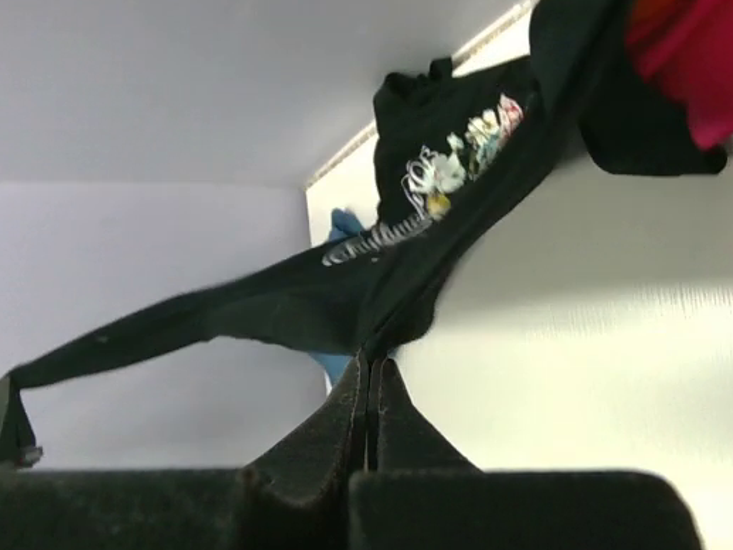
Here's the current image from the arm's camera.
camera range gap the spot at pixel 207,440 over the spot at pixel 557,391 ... 18 inches.
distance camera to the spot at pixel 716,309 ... 15 inches.
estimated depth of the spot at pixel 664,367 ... 16 inches.
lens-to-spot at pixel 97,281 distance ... 37 inches.
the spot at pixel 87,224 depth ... 37 inches.
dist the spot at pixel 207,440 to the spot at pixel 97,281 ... 13 inches.
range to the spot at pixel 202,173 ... 38 inches.
